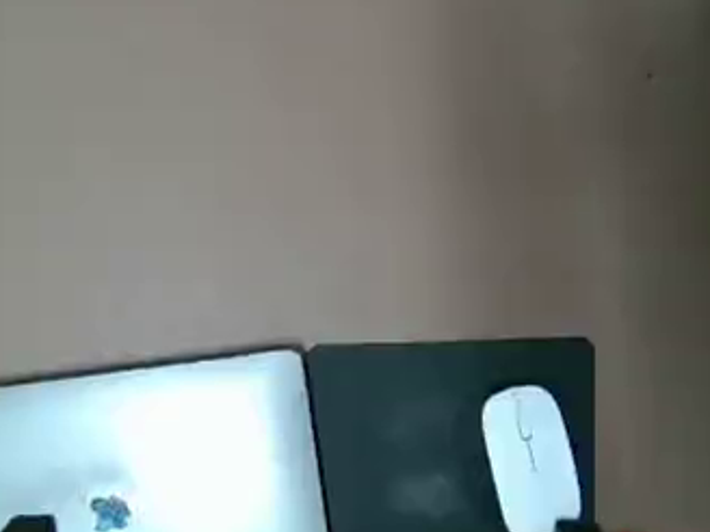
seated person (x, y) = Can't see any seated person.
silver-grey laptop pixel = (148, 487)
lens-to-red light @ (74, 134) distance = Not found.
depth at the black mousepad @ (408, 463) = 0.61 m.
